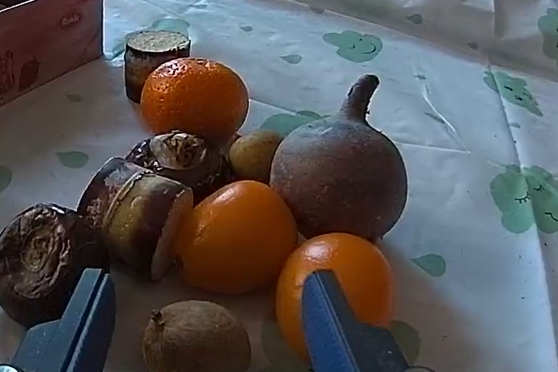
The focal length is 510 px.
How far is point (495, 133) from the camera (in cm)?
26.2
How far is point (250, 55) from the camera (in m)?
0.316
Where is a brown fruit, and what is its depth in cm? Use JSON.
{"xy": [196, 343], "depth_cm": 11.8}
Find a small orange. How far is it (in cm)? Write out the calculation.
Pixel: (237, 239)
Endpoints: (176, 256), (294, 221)
Span in the image = sqrt((294 - 176)^2 + (256 - 221)^2) = 123 px
Real span: about 3.8 cm
Distance = focal length * real span / span in the image = 510 * 3.8 / 123 = 15.8 cm
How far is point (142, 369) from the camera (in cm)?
13.2
